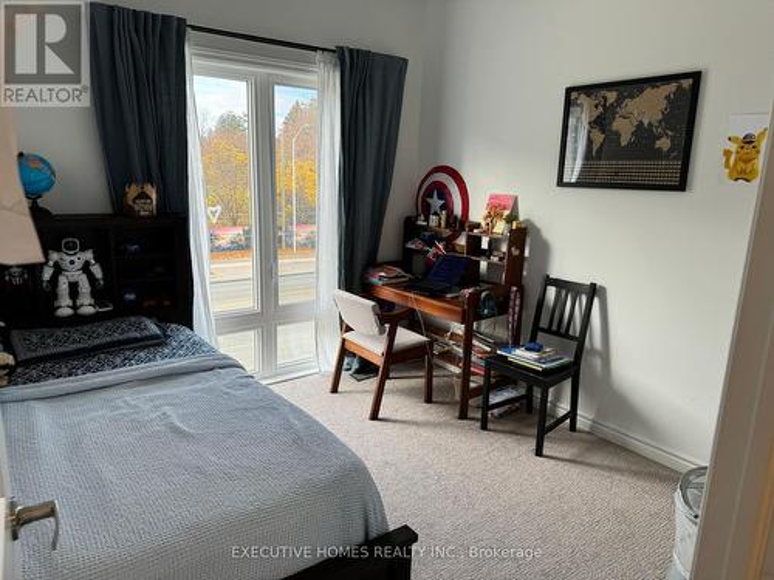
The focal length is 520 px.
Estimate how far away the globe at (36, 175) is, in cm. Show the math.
Endpoints: (35, 153), (35, 199)
Physical size ≈ 21.2 cm
Apparent size = 199 - 153 = 46 px
Distance from the camera = focal length × physical size / apparent size = 520 × 21.2 / 46 = 239.7 cm
